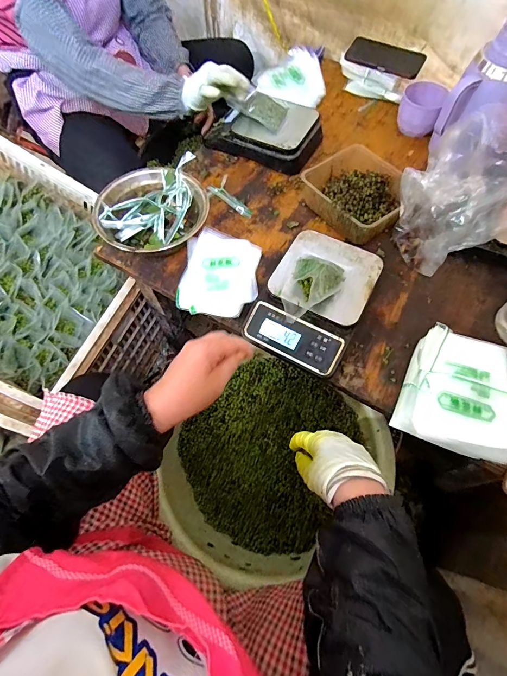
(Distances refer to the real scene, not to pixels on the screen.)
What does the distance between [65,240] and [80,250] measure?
0.120 feet

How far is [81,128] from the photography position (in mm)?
848

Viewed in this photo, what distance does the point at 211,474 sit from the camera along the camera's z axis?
2.000 ft

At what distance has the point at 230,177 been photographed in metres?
0.694

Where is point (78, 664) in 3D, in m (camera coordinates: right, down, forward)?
(-0.088, 0.163, 0.171)

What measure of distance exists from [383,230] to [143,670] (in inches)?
25.01

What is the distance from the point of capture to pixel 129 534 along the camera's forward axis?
1.407ft

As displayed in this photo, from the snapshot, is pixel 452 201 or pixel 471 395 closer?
pixel 471 395

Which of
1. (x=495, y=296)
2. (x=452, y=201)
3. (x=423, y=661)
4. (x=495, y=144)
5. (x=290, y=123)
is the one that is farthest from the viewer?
(x=290, y=123)

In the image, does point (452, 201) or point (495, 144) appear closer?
point (495, 144)

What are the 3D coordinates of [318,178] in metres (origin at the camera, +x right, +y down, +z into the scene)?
(0.123, -0.300, 0.643)

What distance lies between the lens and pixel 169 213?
61.4 cm

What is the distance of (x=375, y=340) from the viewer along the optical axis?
0.526 meters

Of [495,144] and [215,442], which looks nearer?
[495,144]

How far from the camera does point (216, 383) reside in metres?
0.362

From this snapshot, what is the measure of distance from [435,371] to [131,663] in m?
0.414

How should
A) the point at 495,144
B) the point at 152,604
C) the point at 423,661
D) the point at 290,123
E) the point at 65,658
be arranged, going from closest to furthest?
the point at 65,658
the point at 152,604
the point at 423,661
the point at 495,144
the point at 290,123

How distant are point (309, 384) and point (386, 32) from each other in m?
0.821

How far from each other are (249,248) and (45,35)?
55.8 cm

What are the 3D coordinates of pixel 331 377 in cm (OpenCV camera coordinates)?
(11.2, 5.7, 49.4)

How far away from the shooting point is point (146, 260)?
1.981 ft

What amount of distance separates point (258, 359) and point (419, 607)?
1.395 feet

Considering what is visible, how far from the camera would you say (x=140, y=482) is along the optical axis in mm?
482
